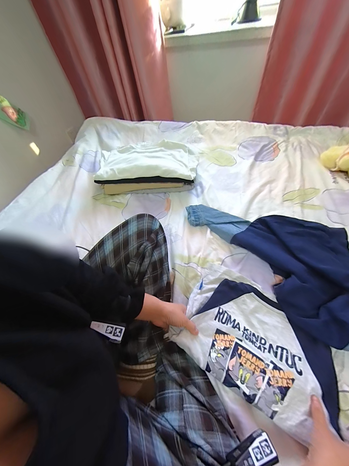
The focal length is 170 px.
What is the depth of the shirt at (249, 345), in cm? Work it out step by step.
Edges: (189, 297), (348, 417)
Physical span ≈ 47.6 cm
Apparent span = √((348 − 189)² + (417 − 297)²) = 199 px
Depth = focal length × physical span / apparent span = 170 × 47.6 / 199 = 40.7 cm
